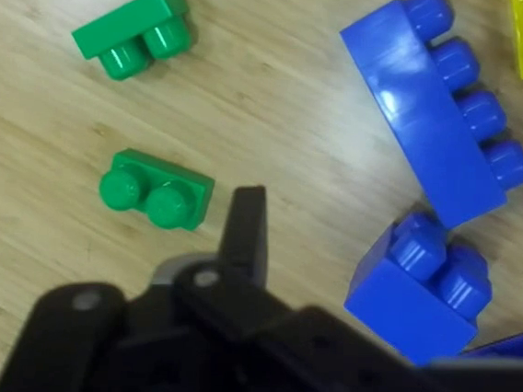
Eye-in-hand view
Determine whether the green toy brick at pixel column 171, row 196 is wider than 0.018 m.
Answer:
yes
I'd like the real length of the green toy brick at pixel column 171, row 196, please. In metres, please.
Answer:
0.064 m
